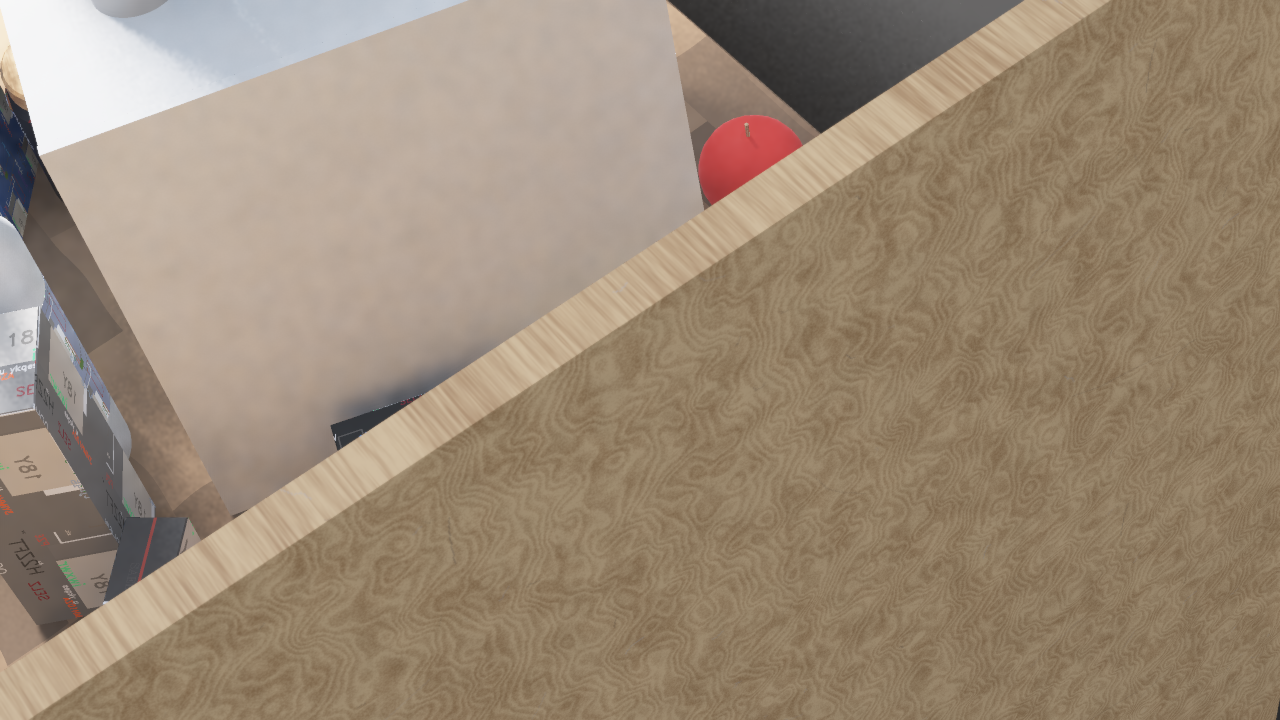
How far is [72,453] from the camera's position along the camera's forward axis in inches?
46.73

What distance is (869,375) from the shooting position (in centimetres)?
82.2

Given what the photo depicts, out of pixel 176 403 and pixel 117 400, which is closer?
pixel 176 403

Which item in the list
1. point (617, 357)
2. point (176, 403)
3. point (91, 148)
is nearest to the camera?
point (617, 357)

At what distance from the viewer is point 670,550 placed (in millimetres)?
814

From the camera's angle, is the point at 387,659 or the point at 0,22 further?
the point at 0,22

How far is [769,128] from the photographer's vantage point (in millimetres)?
1363

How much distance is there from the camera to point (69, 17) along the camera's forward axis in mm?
1124

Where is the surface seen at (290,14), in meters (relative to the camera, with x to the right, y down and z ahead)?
(-0.172, -0.170, 1.103)

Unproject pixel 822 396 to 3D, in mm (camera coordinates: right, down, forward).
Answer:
(66, 13, 811)

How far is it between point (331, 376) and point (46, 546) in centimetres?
18.1

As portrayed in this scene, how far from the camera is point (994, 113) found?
763mm

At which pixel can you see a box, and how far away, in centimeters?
(57, 477), 118.5 centimeters

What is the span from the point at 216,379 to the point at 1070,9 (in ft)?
2.02

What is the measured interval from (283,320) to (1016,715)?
439 millimetres

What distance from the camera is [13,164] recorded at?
1.47 metres

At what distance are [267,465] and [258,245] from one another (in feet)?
0.60

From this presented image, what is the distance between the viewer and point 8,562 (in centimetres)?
124.1
